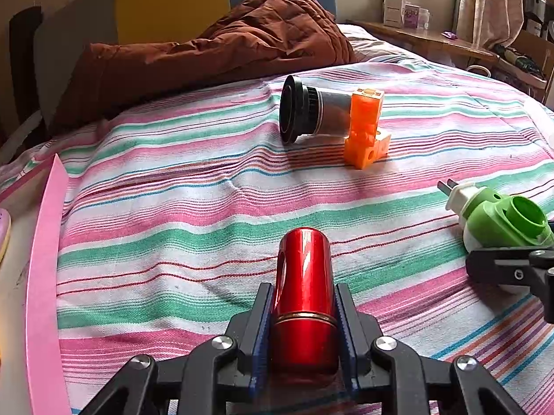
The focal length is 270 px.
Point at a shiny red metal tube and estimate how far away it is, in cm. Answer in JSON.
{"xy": [304, 260], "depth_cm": 11.6}
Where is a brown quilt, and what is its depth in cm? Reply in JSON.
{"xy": [220, 43], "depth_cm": 30.2}
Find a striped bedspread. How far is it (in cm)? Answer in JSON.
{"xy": [176, 220], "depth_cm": 15.6}
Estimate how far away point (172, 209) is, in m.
0.163
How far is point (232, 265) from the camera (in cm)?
13.7
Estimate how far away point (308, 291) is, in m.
0.104
